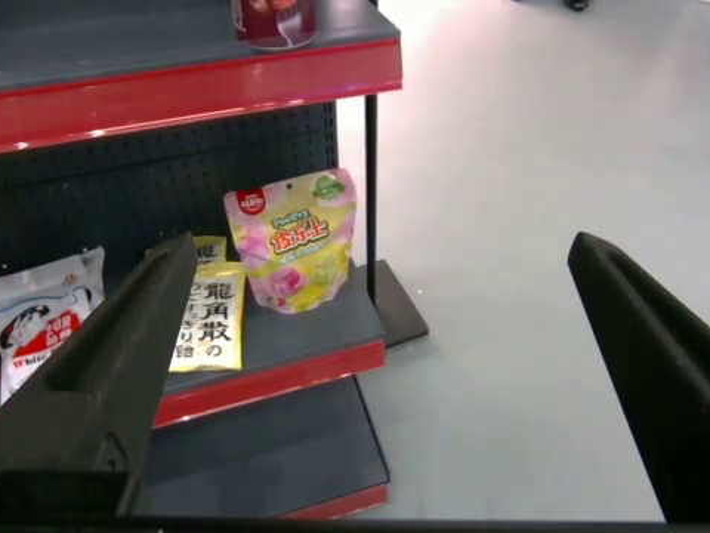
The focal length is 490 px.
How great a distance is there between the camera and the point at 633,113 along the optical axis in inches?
83.92

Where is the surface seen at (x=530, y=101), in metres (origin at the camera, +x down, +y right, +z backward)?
(-0.725, 0.773, -2.155)

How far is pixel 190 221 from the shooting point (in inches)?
32.15

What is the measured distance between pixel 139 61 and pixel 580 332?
1.31 meters

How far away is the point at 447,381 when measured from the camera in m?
1.24

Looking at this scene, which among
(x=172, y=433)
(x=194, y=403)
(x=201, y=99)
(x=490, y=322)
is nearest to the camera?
(x=201, y=99)

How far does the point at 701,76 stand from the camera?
2378mm

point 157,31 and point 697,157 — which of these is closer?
point 157,31

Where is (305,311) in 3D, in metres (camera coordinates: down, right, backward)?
(0.070, -0.074, -0.740)

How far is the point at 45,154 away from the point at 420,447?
36.81 inches

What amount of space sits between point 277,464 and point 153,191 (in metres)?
0.59

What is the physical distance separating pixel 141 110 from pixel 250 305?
0.42m

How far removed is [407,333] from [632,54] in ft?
7.09

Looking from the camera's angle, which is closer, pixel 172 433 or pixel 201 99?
pixel 201 99

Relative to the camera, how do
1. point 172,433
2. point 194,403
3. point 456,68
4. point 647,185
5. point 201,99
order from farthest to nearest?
point 456,68 > point 647,185 > point 172,433 > point 194,403 > point 201,99

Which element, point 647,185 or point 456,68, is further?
point 456,68

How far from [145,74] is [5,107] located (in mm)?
98

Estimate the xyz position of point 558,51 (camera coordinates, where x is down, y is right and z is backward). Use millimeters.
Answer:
(-1101, 1043, -2507)

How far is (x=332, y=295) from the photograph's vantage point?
0.76 meters

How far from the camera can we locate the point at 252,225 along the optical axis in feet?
2.06

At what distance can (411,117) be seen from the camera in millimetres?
2036

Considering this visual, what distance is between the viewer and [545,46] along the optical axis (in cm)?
252.6

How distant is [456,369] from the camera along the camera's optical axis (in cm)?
126.3
